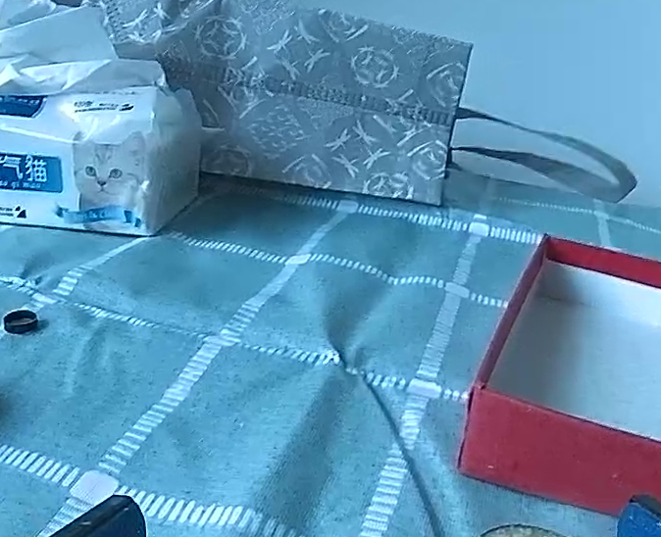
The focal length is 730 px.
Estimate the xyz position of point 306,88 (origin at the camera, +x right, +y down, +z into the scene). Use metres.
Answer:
(-0.018, -0.125, 0.502)

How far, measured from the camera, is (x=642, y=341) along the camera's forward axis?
1.121 feet

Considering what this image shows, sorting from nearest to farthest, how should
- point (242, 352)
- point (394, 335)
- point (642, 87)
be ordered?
point (242, 352)
point (394, 335)
point (642, 87)

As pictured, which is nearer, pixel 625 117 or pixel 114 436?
pixel 114 436

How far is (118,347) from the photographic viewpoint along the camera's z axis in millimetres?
292

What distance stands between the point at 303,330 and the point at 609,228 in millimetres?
306

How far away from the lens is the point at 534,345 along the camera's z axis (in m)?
0.327

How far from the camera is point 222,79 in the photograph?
19.71 inches

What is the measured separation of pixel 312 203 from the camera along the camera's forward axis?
0.499 m

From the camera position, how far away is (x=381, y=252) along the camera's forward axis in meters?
0.420

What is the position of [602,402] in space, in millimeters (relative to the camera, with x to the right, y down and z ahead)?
(111, 54, 283)

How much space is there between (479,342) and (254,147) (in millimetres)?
236

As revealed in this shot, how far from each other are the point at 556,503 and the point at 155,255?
24.7 cm

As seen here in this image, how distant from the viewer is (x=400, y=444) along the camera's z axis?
9.82 inches

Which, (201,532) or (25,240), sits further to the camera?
(25,240)

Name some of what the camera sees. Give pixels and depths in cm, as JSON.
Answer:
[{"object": "bench", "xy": [216, 380], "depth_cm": 27.7}, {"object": "grey patterned bag", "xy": [314, 106], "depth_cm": 50.4}, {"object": "tissue pack", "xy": [78, 155], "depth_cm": 38.7}]

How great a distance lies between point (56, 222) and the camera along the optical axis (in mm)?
411

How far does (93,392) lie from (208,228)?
7.35 inches
